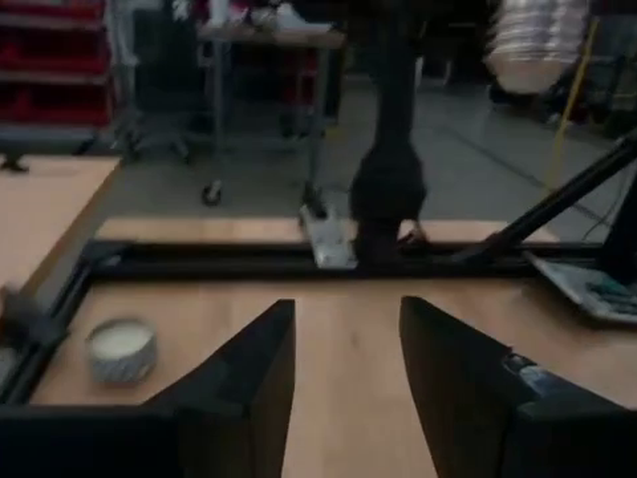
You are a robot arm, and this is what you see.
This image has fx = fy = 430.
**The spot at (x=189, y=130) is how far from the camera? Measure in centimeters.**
323.5

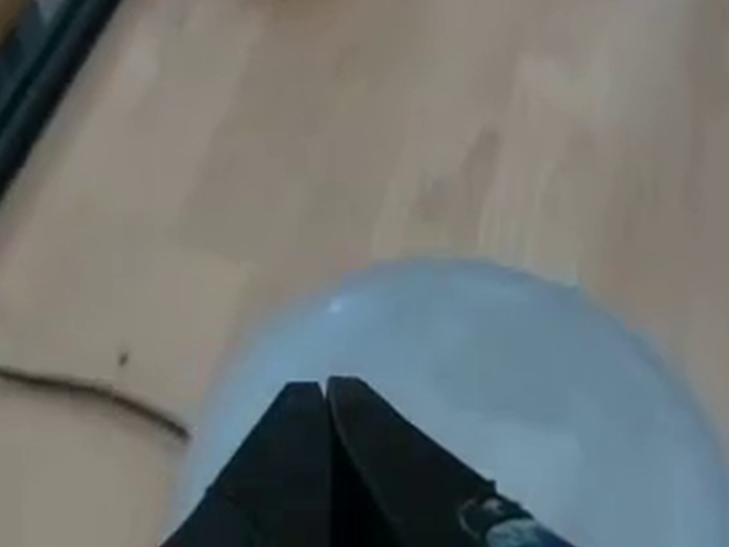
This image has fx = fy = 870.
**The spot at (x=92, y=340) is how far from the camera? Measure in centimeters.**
35.7

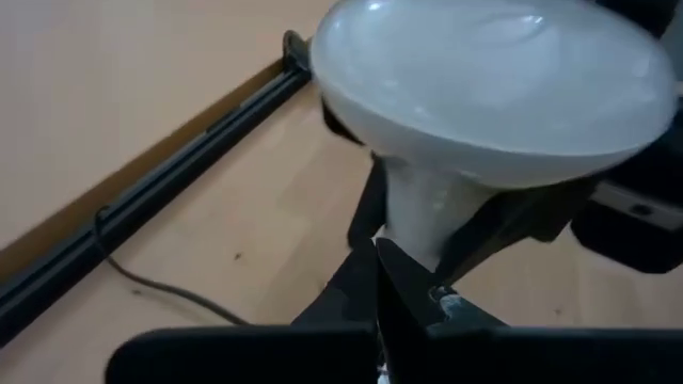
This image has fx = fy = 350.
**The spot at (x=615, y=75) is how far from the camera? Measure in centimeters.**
9.3

